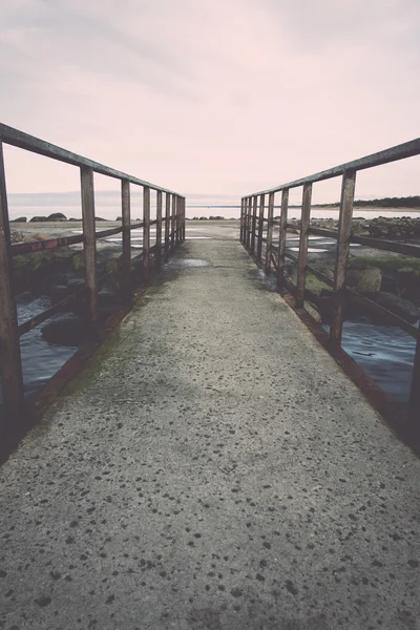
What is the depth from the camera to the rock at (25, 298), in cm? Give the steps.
Edge pixels: (15, 297), (33, 297)
Real span across the view ≈ 28.4 cm
Apparent span = 33 - 15 = 18 px
Focal length ≈ 440 px
Depth = focal length × real span / apparent span = 440 × 28.4 / 18 = 694.2 cm
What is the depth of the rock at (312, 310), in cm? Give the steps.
Edge pixels: (303, 301), (321, 320)
Real span across the view ≈ 25.3 cm
Apparent span = √((321 - 303)² + (320 - 301)²) = 26 px
Depth = focal length × real span / apparent span = 440 × 25.3 / 26 = 428.2 cm
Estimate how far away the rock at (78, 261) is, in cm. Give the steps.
Edge pixels: (77, 252), (78, 271)
Real span across the view ≈ 32.2 cm
Apparent span = √((78 - 77)² + (271 - 252)²) = 19 px
Depth = focal length × real span / apparent span = 440 × 32.2 / 19 = 745.7 cm
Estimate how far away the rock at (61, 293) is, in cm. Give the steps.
Edge pixels: (49, 298), (69, 288)
Real span across the view ≈ 31.9 cm
Apparent span = √((69 - 49)² + (298 - 288)²) = 22 px
Depth = focal length × real span / apparent span = 440 × 31.9 / 22 = 638.0 cm
